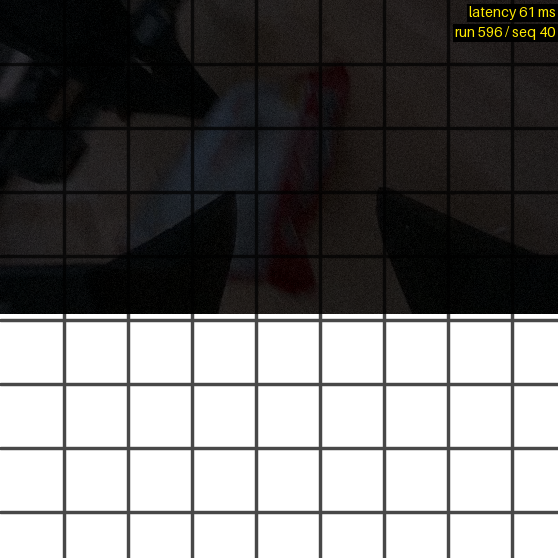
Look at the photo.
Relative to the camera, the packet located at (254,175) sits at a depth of 15.1 cm.
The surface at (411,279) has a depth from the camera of 8.4 cm.
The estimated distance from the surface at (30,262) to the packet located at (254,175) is 40.5 cm.
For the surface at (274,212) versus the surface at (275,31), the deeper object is the surface at (275,31).
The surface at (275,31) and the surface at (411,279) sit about 19.8 cm from each other.
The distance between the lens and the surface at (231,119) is 16.8 cm.
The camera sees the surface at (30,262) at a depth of 37.0 cm.
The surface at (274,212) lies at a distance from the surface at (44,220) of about 38.0 cm.
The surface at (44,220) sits 36.5 cm from the camera.
